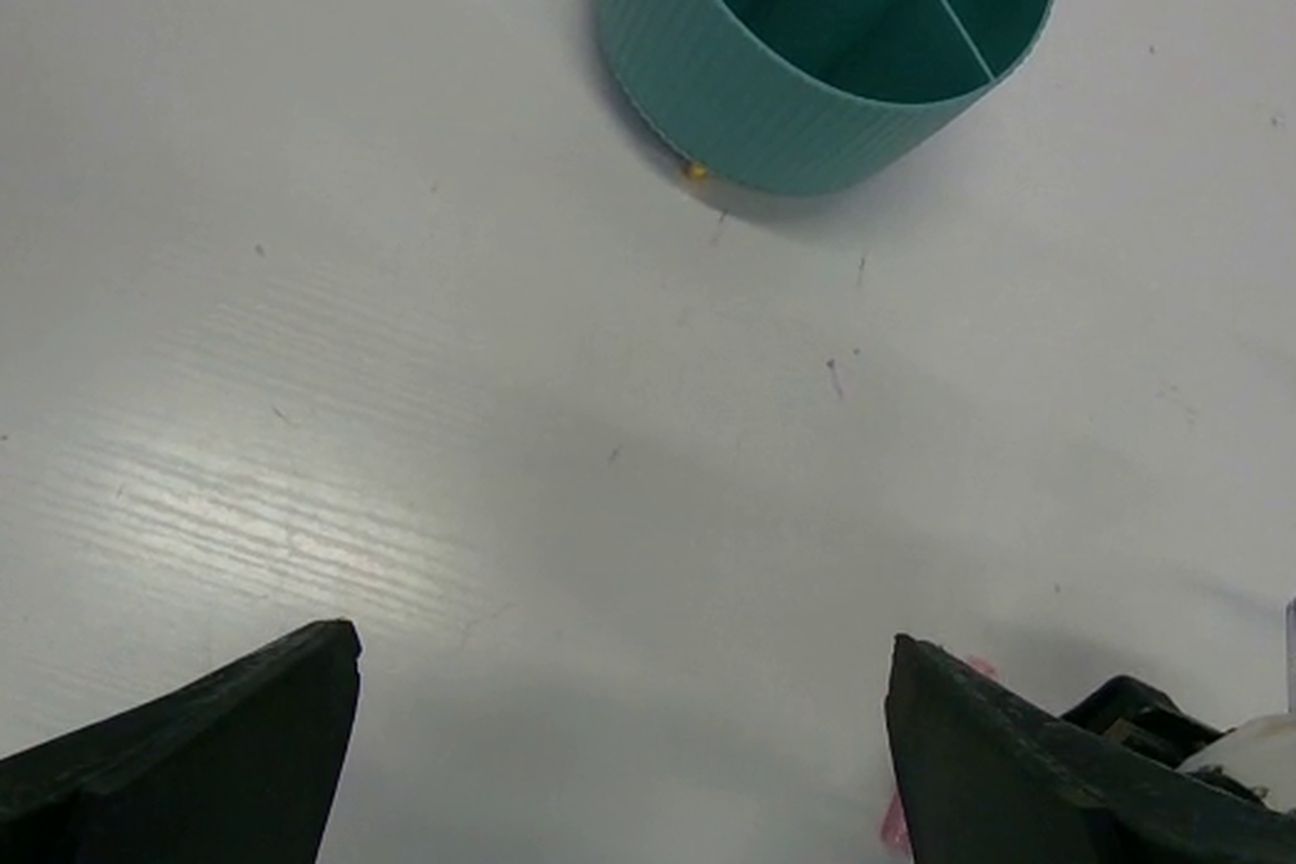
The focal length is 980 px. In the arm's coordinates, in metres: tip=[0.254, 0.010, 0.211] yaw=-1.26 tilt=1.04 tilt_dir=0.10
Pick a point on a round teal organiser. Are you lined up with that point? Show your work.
Round teal organiser: pixel (840, 38)
Where the gripper would land, going straight down: (448, 659)
Gap right in the image ≈ 0.118 m
Gap up in the image ≈ 0.214 m
Image right, in the arm's axes = (cos(yaw), sin(yaw)) = (cos(-1.26), sin(-1.26)) = (0.306, -0.952)
Image up, in the arm's axes = (-sin(yaw), cos(yaw)) = (0.952, 0.306)
Move = gap right × image right + gap up × image up = 0.118 × (0.306, -0.952) + 0.214 × (0.952, 0.306) = (0.240, -0.047) m
Goal = tip + move = (0.254, 0.010) + (0.240, -0.047) = (0.494, -0.037) m
Distance to move = √(0.240² + (-0.047)²) = 0.245 m
Lined up (within 0.02 m)? 0.245 ≥ 0.02, so no
